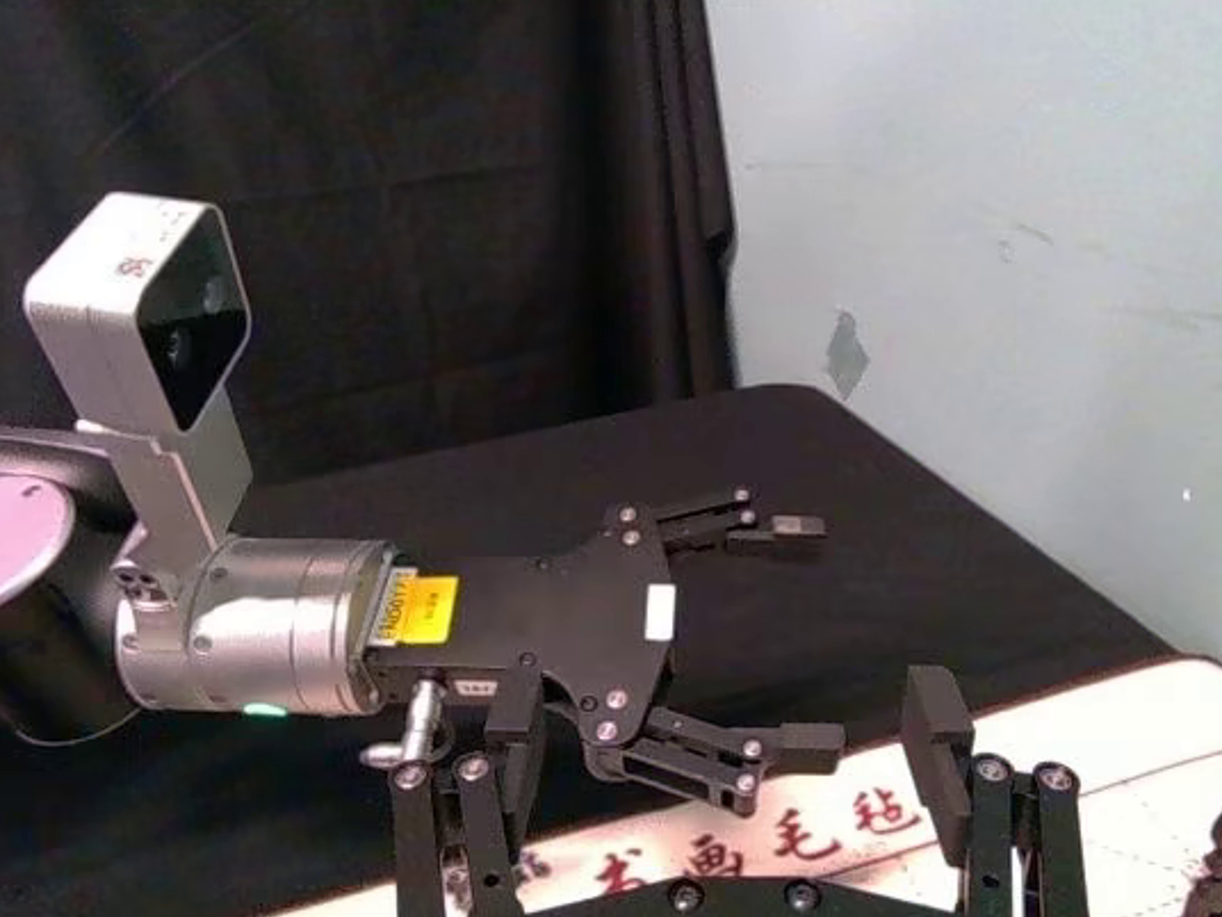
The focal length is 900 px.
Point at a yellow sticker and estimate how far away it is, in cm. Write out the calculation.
Pixel: (422, 603)
Opposite edges: (385, 609), (451, 613)
Apparent size = √((451 − 385)² + (613 − 609)²) = 66 px
Physical size ≈ 2.1 cm
Distance = focal length × physical size / apparent size = 900 × 2.1 / 66 = 28.6 cm
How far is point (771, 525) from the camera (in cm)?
31.6
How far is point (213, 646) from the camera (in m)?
0.266
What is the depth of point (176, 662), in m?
0.266
